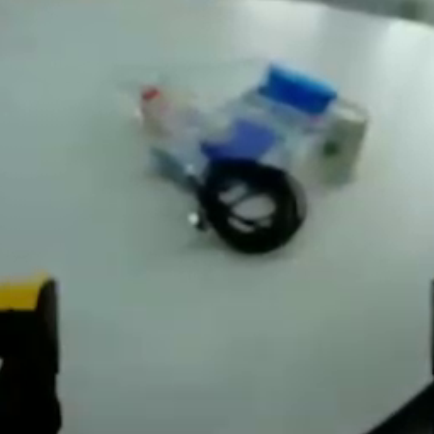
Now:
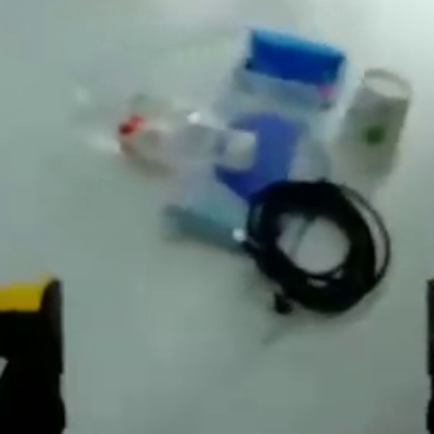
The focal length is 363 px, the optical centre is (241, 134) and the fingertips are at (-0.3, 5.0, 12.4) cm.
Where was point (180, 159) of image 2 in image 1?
[176, 128]
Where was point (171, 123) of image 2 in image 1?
[178, 102]
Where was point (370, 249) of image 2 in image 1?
[293, 219]
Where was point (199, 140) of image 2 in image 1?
[192, 118]
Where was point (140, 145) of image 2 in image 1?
[152, 111]
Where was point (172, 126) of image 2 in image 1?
[177, 107]
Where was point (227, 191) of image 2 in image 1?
[202, 157]
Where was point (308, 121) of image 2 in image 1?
[287, 134]
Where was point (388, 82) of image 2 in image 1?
[352, 111]
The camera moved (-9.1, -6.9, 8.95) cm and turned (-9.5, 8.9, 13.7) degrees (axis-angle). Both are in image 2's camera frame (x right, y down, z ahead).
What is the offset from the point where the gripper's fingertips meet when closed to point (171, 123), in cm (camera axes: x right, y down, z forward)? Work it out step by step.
In image 1: (178, 102)
Lens distortion: small
With the camera's turn undone = (178, 102) rotated by (9.5, -8.9, -13.7) degrees = (102, 62)
Shift in x = 102 − 171 = -69 px
Pixels from centre = 102 − 241 = -139 px
Depth = (focal length × move right − pixels from centre × move ahead) ÷ shift = (363 × (-9.1) − (-139) × 8.95) ÷ (-69) = (-3303.3 − (-1244.05)) ÷ (-69) = -2059.25 ÷ (-69) = 29.8 cm
Right of the camera = (x − centre x) × depth ÷ focal length = (171 − 241) × 29.8 ÷ 363 = -5.7 cm
Down from the camera = (y − centre y) × depth ÷ focal length = (123 − 134) × 29.8 ÷ 363 = -0.9 cm
From the fingertips = (right, down, depth) − fingertips = (-5.7, -0.9, 29.8) − (-0.3, 5.0, 12.4) = (-5.4, -5.9, 17.4) cm
Is that point where the fingertips would close? no
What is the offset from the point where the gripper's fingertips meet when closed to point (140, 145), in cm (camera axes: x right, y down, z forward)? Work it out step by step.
In image 1: (152, 111)
Lens distortion: small
With the camera's turn undone = (152, 111) rotated by (9.5, -8.9, -13.7) degrees = (77, 78)
Shift in y = 78 − 145 = -67 px
Pixels from centre = 78 − 134 = -56 px
Depth = (focal length × move down − pixels from centre × move ahead) ÷ shift = (363 × (-6.9) − (-56) × 8.95) ÷ (-67) = (-2504.7 − (-501.2)) ÷ (-67) = -2003.5 ÷ (-67) = 29.9 cm
Right of the camera ≈ -8.6 cm
Down from the camera ≈ 0.9 cm
From the fingertips = (right, down, depth) − fingertips = (-8.6, 0.9, 29.9) − (-0.3, 5.0, 12.4) = (-8.3, -4.1, 17.5) cm
Is that point where the fingertips would close? no
